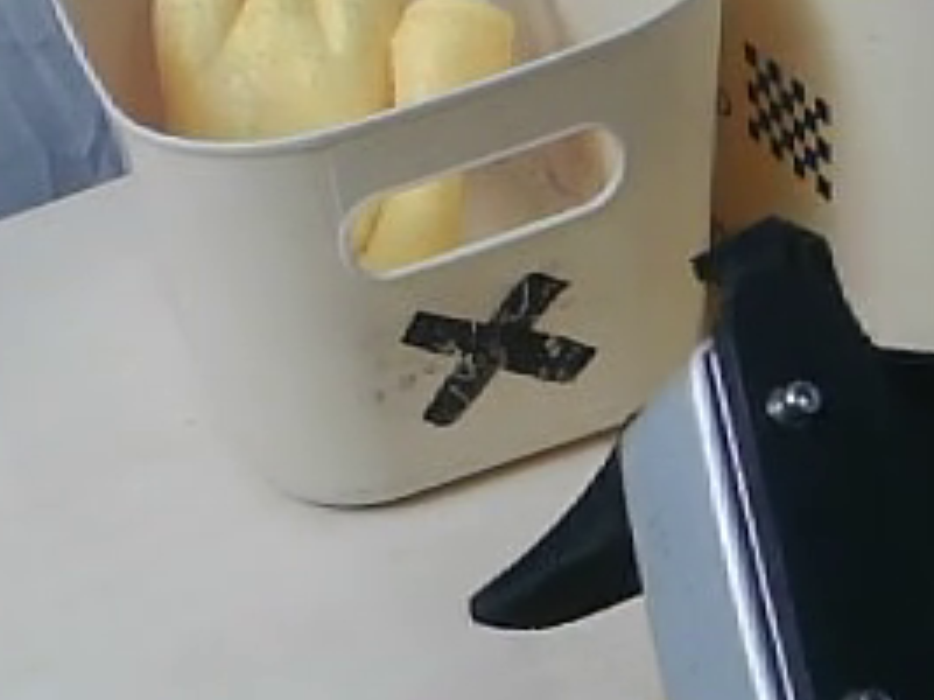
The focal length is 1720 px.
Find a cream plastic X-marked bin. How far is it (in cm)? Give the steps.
Location: (362, 390)
Endpoints: (127, 159), (708, 159)
Size in the image = 708 - 127 = 581 px
True size ≈ 16.2 cm
Distance = focal length * true size / size in the image = 1720 * 16.2 / 581 = 48.0 cm
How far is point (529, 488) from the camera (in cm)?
53.6
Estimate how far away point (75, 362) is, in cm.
63.3
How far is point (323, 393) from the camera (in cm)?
50.2
